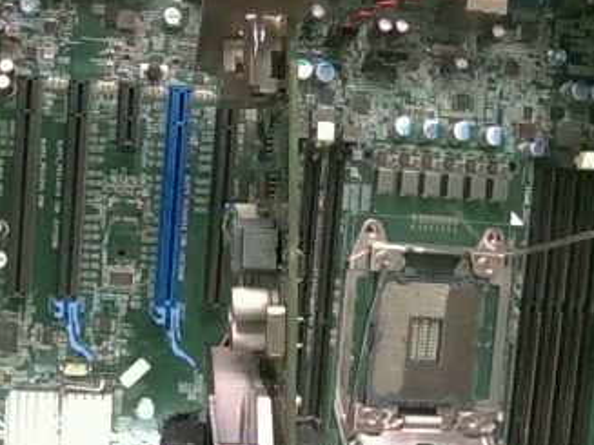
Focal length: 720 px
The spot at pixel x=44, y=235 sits 28.5 centimetres from the camera.
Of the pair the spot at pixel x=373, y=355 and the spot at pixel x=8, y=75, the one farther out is the spot at pixel x=373, y=355.
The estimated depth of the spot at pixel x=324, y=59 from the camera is 31.0 centimetres.
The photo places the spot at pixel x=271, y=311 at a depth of 12.9 centimetres.
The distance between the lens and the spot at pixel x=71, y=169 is 28.5 centimetres.
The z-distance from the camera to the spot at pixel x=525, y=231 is 33.6 centimetres.
